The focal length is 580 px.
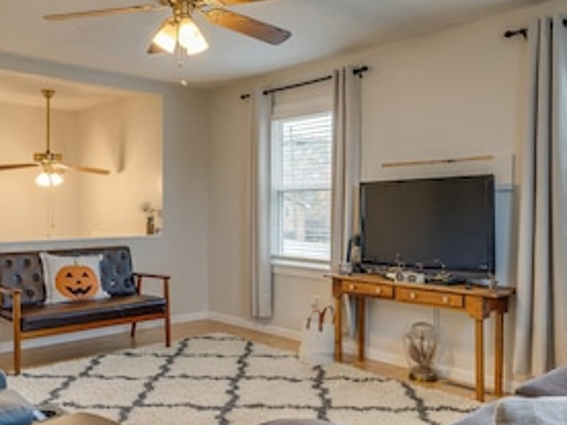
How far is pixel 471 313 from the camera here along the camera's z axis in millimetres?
3597

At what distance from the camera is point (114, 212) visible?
256 inches

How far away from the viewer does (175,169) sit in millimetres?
5853

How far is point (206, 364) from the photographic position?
4.28m

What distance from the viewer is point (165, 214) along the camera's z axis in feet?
18.9

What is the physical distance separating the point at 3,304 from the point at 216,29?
8.46 ft

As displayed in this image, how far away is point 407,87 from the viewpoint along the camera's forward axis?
440 centimetres

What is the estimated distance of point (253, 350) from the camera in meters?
4.72

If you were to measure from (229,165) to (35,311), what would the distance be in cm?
244

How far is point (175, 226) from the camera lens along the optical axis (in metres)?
5.85

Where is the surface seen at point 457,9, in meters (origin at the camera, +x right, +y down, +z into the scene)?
(1.08, -1.28, 3.76)

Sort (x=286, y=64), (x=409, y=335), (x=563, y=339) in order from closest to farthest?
(x=563, y=339) < (x=409, y=335) < (x=286, y=64)

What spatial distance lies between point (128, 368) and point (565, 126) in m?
3.27

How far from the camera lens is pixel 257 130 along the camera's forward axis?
5.38m

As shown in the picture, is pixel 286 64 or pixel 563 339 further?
pixel 286 64

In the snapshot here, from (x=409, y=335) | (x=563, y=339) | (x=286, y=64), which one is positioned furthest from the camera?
(x=286, y=64)

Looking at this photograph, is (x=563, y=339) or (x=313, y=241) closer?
(x=563, y=339)

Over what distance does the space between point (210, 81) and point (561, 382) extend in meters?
4.29

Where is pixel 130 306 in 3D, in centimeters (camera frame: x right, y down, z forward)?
(-123, 75, 456)

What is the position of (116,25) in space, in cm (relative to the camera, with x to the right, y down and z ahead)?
(-114, -126, 390)

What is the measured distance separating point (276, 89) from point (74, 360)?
2875 mm

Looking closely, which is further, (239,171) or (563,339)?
(239,171)

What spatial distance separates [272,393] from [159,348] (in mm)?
1456
